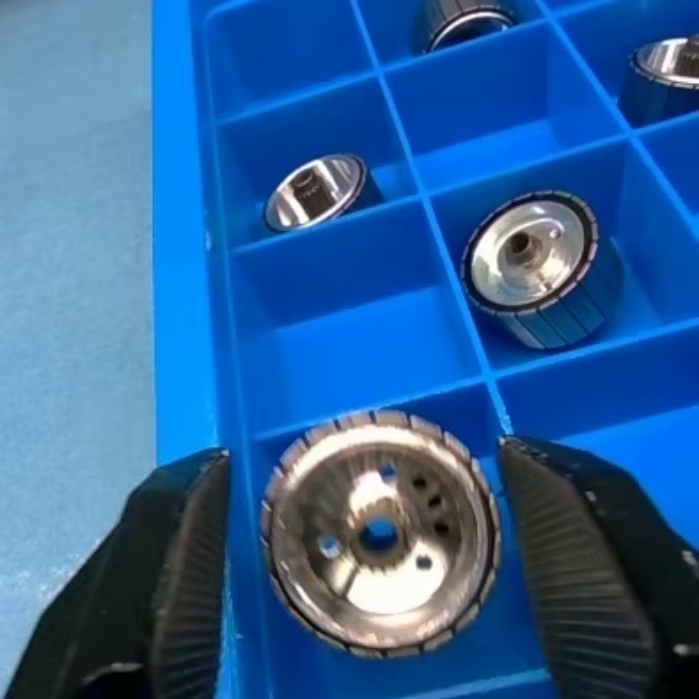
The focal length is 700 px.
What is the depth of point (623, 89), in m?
0.19
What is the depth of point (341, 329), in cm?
19.9
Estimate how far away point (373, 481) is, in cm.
13.6
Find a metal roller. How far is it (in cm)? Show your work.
Location: (382, 550)
Endpoints: (370, 414), (390, 655)
Size in pixels = √((390 - 370)² + (655 - 414)²) = 242 px
True size ≈ 4.3 cm
Distance = focal length × true size / size in pixels = 700 × 4.3 / 242 = 12.4 cm
